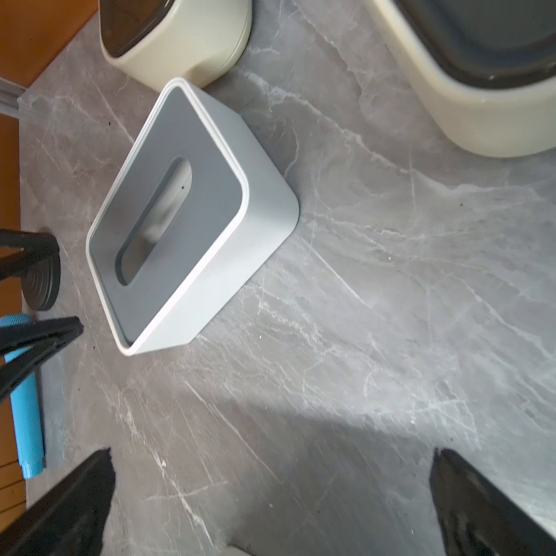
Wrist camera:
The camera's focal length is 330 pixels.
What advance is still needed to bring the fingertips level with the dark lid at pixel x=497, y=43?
Still 73 mm.
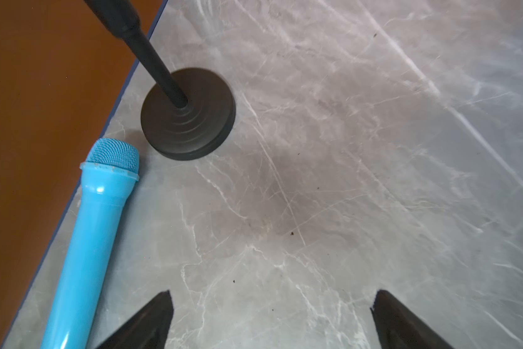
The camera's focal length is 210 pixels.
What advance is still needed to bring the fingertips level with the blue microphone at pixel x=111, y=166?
Still 129 mm.
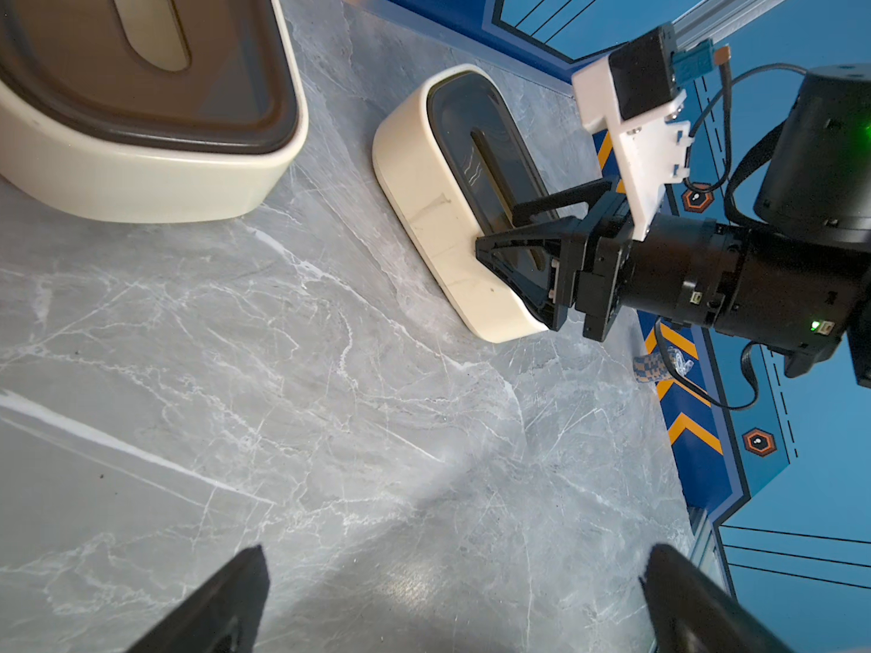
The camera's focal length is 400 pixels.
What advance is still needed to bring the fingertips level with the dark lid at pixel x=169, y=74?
Still 129 mm.
